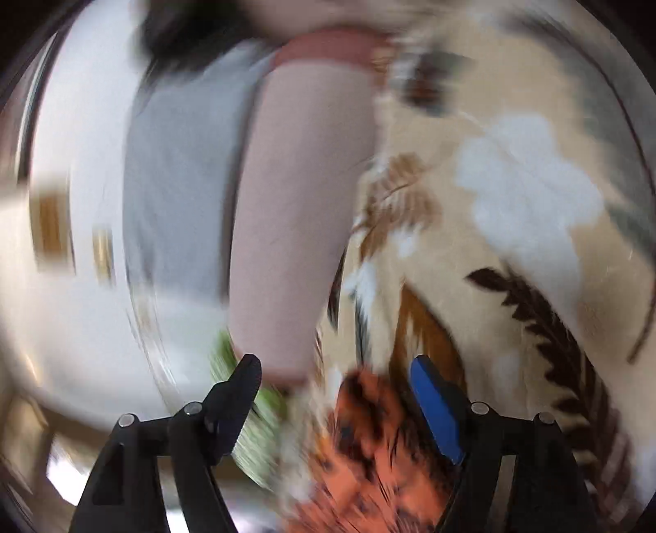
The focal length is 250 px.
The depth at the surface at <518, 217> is 10 centimetres.
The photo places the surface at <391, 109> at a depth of 24 centimetres.
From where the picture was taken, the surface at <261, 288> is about 44 centimetres away.
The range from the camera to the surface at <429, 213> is 18 centimetres.
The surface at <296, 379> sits 53 centimetres from the camera.
